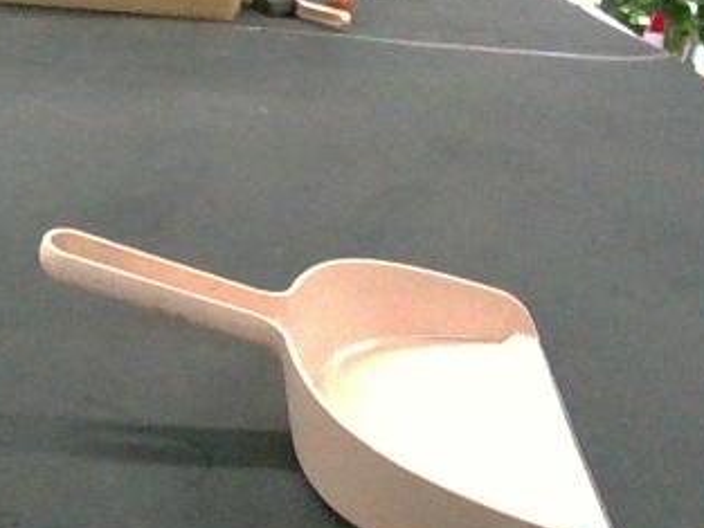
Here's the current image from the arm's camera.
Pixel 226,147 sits 941 mm from the camera.
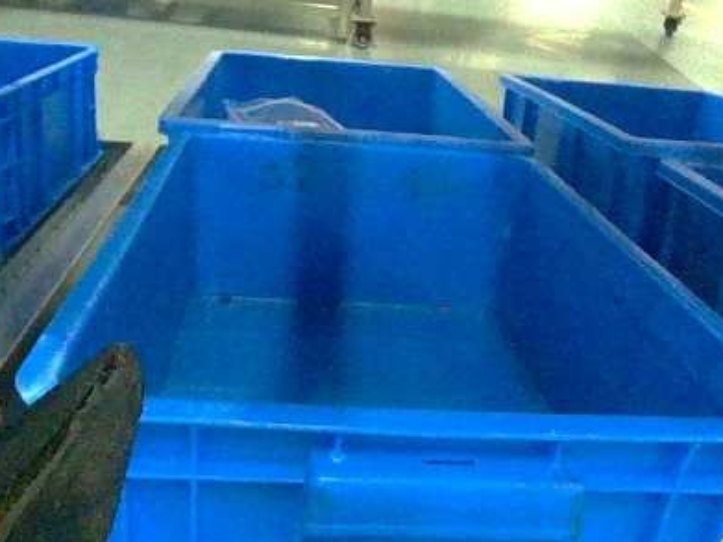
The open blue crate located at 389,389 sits 604 mm from the camera.
